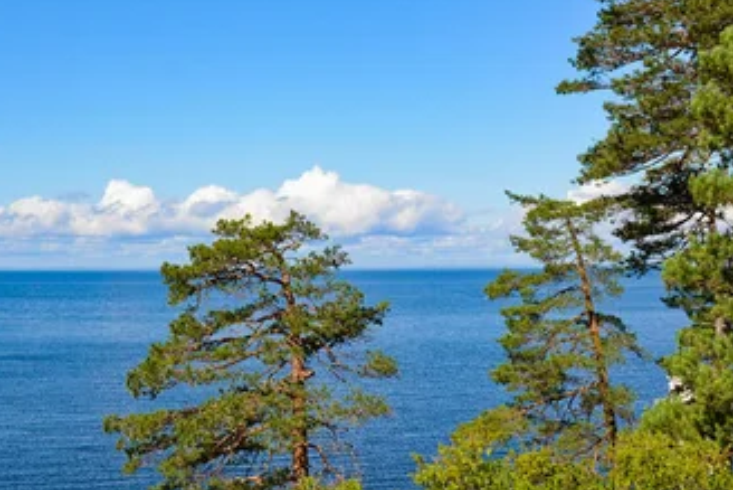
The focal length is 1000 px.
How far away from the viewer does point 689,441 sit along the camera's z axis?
1860 cm

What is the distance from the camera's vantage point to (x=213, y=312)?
1092 inches

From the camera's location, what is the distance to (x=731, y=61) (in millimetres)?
19195

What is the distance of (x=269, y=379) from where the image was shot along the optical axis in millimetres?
28363

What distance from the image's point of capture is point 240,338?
2708 centimetres

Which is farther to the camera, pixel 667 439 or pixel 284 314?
pixel 284 314

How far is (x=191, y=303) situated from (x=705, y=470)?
16413 millimetres

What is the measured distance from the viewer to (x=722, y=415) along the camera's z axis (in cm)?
1976

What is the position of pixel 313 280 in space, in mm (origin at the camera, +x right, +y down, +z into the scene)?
(-1504, 1000, 28469)

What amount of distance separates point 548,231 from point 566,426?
5.44 m

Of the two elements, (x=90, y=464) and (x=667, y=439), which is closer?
(x=667, y=439)

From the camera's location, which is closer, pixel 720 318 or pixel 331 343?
pixel 720 318

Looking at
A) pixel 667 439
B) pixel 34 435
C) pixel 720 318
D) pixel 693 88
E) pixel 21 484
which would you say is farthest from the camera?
pixel 34 435

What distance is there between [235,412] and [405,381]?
53180 mm

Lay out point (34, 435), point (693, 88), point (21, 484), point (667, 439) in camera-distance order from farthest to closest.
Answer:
point (34, 435)
point (21, 484)
point (693, 88)
point (667, 439)

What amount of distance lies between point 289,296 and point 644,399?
4506 cm

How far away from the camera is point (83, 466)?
54291 mm

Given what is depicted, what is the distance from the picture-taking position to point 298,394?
87.5 ft

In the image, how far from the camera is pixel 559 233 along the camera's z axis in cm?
2919

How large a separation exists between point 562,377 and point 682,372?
374 inches

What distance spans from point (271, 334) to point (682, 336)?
1173 centimetres

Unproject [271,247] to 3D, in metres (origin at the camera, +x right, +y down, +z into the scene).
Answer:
(-2.64, 0.06, 27.73)

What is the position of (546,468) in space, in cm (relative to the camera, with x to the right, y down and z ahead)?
(294, 368, 1740)
